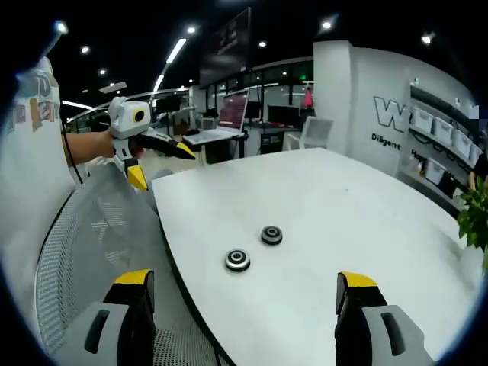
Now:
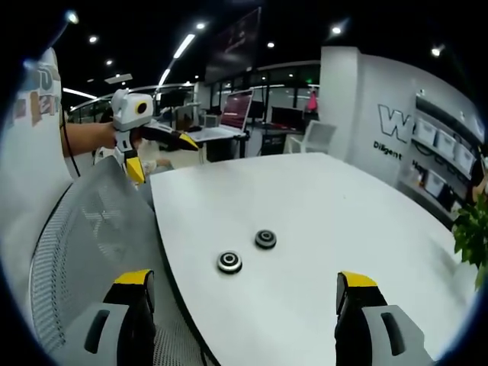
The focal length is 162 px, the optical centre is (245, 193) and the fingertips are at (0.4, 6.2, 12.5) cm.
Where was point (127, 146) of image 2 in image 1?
[127, 154]
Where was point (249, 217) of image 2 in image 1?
[253, 215]
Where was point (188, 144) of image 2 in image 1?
[186, 153]
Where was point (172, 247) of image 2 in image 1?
[178, 250]
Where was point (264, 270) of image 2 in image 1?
[271, 266]
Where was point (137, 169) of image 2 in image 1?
[139, 177]
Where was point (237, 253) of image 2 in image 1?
[244, 251]
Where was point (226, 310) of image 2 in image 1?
[237, 308]
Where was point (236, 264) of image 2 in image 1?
[244, 262]
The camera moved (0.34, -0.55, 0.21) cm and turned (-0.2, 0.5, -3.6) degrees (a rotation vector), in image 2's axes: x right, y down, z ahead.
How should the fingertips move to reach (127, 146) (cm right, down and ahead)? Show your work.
Same point in image 1: (127, 154)
Lens distortion: too large to triangulate
Depth by eye ≈ 21.4 cm
Right of the camera ≈ -20.3 cm
Down from the camera ≈ -8.2 cm
Offset = (right, down, depth) - fingertips = (-20.3, -8.2, 21.4) - (0.4, 6.2, 12.5) = (-20.7, -14.4, 8.9) cm
Between the fingers? no
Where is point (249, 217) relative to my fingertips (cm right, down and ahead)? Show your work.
Same point in image 1: (253, 215)
Lens distortion: small
Corrected for the turn = (253, 215) rotated by (0.2, -0.5, 3.6) degrees = (250, 215)
Disparity in y = 215 - 217 = -2 px, too small to triangulate
Depth by eye ≈ 39.0 cm
Right of the camera = (x - centre x) · depth / focal length = (249 - 245) · 39.0 / 162 = 1.0 cm
Down from the camera = (y - centre y) · depth / focal length = (217 - 193) · 39.0 / 162 = 5.8 cm
Offset = (right, down, depth) - fingertips = (1.0, 5.8, 39.0) - (0.4, 6.2, 12.5) = (0.6, -0.4, 26.5) cm
Between the fingers? no
